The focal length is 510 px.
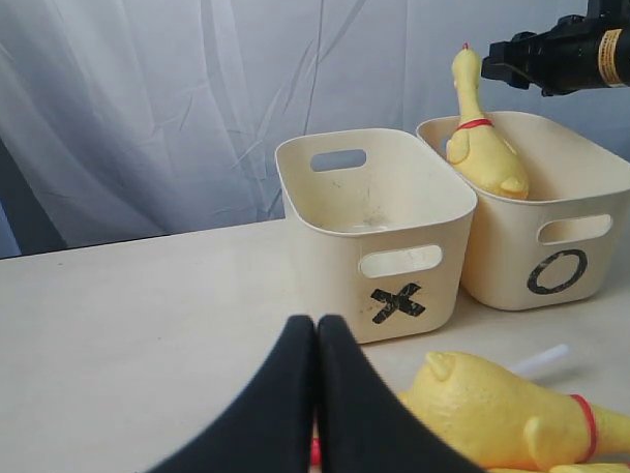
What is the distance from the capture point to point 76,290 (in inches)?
24.65

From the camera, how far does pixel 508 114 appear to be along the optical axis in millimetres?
688

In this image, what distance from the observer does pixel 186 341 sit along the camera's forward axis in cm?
54.5

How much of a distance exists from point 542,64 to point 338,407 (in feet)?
1.866

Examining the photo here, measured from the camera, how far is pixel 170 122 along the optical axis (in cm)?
81.3

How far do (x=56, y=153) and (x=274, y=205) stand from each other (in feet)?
1.248

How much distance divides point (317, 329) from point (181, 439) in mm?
390

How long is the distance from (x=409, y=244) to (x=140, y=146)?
0.559 m

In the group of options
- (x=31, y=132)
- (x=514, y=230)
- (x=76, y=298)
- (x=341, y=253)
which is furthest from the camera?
(x=31, y=132)

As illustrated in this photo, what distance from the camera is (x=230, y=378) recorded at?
499 mm

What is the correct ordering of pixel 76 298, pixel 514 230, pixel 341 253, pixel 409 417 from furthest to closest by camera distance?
pixel 76 298, pixel 514 230, pixel 341 253, pixel 409 417

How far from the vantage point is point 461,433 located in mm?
336

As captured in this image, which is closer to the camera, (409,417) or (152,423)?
(409,417)

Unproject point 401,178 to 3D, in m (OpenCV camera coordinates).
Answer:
(0.112, -0.075, 0.655)

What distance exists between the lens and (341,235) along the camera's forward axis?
0.438 metres

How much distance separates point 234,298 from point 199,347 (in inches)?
3.19

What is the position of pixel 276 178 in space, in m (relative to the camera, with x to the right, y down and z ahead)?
(-0.067, -0.102, 0.885)

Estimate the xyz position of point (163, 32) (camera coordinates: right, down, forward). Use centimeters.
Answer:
(-21.9, -29.6, 73.0)

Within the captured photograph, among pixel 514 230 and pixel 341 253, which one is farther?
pixel 514 230

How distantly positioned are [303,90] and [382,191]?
23.6 centimetres

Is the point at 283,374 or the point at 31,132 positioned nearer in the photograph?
the point at 283,374

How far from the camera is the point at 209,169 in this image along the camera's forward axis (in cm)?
86.4

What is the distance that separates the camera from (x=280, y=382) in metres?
0.086
